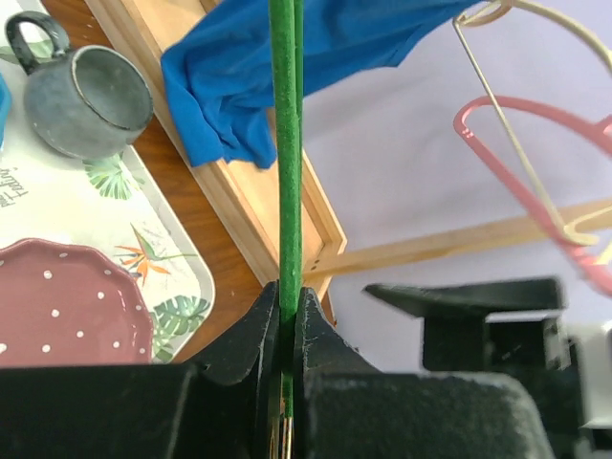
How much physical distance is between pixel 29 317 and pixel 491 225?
1.909 feet

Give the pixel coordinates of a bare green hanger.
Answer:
[285, 143]

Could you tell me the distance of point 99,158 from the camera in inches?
14.83

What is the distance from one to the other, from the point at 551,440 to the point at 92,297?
16.02 inches

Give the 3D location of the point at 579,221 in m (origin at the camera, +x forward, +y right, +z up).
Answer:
(0.502, 0.363, 0.015)

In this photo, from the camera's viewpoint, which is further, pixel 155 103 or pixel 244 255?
pixel 244 255

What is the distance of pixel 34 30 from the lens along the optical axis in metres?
0.34

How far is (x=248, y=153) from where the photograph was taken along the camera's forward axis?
0.63 m

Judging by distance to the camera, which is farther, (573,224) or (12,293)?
(573,224)

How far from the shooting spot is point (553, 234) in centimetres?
51.4

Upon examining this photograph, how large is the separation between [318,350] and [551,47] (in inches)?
29.82

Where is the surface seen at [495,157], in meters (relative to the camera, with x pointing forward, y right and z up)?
(0.652, 0.324, 0.133)

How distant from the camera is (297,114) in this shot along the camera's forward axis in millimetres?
97

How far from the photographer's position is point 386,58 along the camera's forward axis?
0.49 meters

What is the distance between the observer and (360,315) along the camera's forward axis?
0.82 metres

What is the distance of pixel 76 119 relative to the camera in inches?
12.56

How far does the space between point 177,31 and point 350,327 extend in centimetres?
59.6

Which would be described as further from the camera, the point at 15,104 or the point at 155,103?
the point at 155,103
